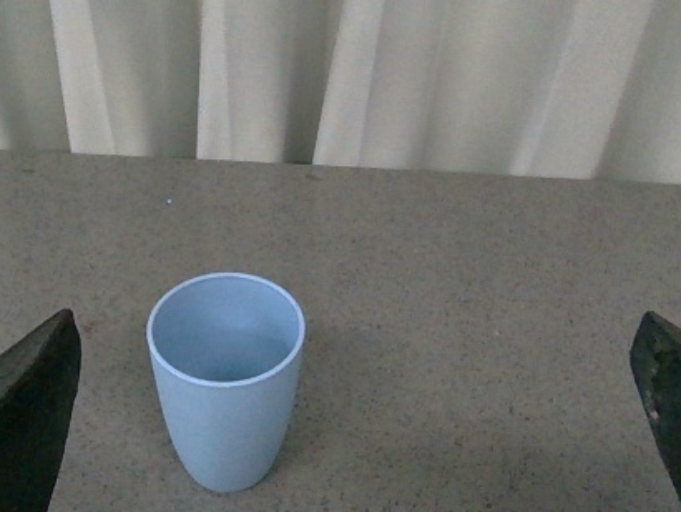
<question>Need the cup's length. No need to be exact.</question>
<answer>About 118 millimeters, I think.</answer>
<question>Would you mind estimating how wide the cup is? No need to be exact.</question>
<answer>Somewhere near 72 millimeters.</answer>
